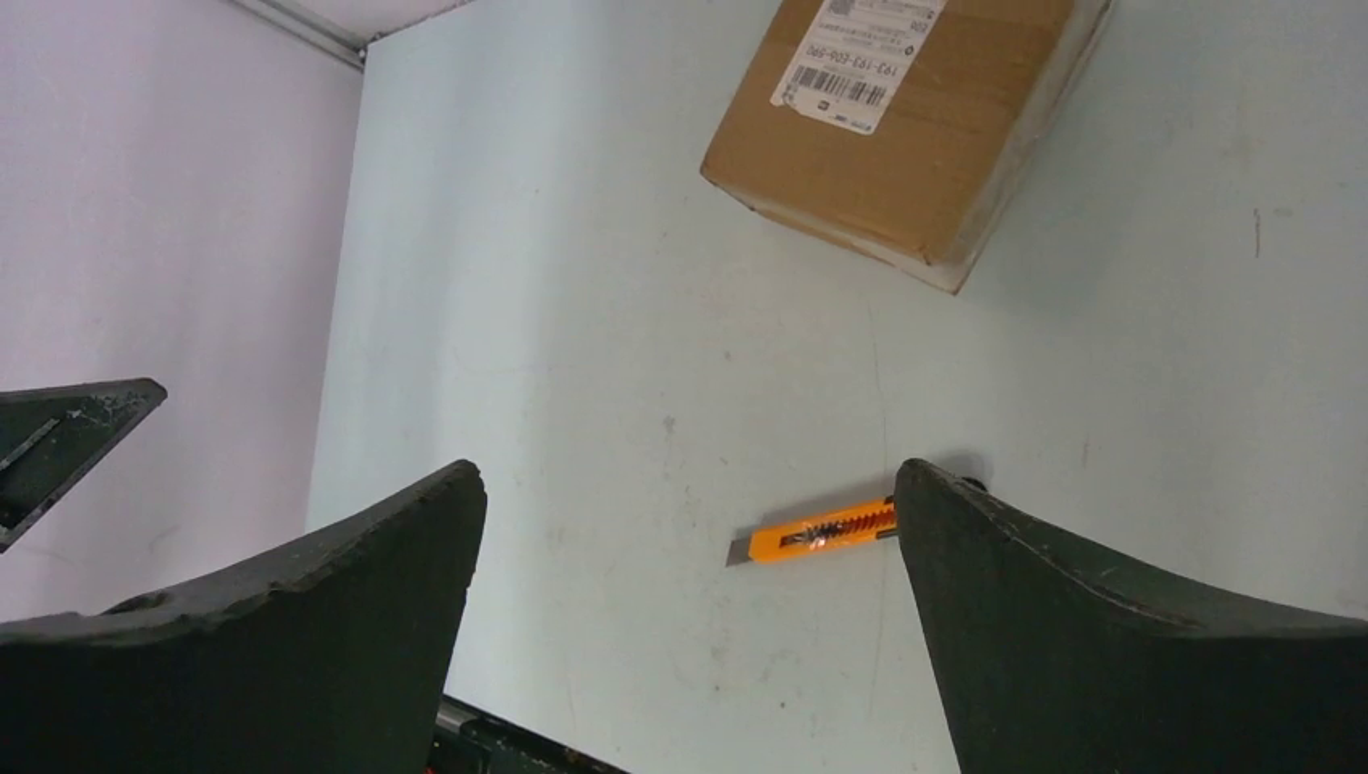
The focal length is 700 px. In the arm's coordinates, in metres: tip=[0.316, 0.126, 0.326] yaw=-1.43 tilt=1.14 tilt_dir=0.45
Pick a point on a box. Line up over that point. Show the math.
Box: pixel (896, 104)
Where the gripper would land: (991, 489)
Gap right in the image ≈ -0.016 m
Gap up in the image ≈ 0.208 m
Image right, in the arm's axes = (cos(yaw), sin(yaw)) = (cos(-1.43), sin(-1.43)) = (0.140, -0.990)
Image up, in the arm's axes = (-sin(yaw), cos(yaw)) = (0.990, 0.140)
Move = gap right × image right + gap up × image up = -0.016 × (0.140, -0.990) + 0.208 × (0.990, 0.140) = (0.204, 0.045) m
New position = tip + move = (0.316, 0.126) + (0.204, 0.045) = (0.520, 0.171) m
Length of the move = √(0.204² + 0.045²) = 0.209 m
Already lined up (within 0.02 m)? 0.209 ≥ 0.02, so no
